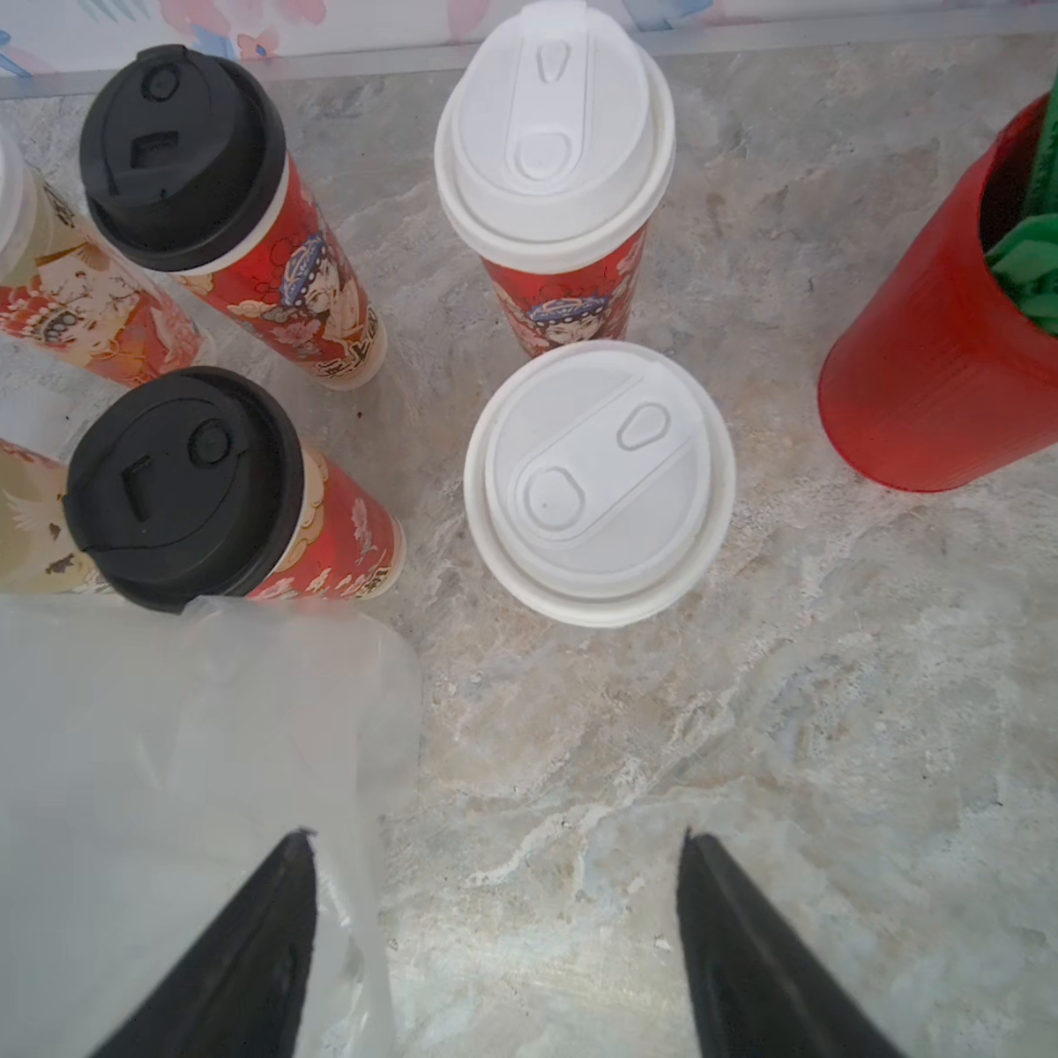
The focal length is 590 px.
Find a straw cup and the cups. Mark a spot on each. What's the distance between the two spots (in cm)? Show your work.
Straw cup: pixel (980, 367), depth ≈ 22.4 cm
Cups: pixel (602, 481), depth ≈ 18.8 cm
Gap in the image plane ≈ 15.5 cm
Depth gap = 22.4 - 18.8 = 3.6 cm
Total distance = sqrt(gap in the image plane^2 + depth gap^2) = sqrt(15.5^2 + 3.6^2) = 15.9 cm
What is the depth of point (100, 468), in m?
0.222
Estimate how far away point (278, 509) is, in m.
0.221
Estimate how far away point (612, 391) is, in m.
0.190
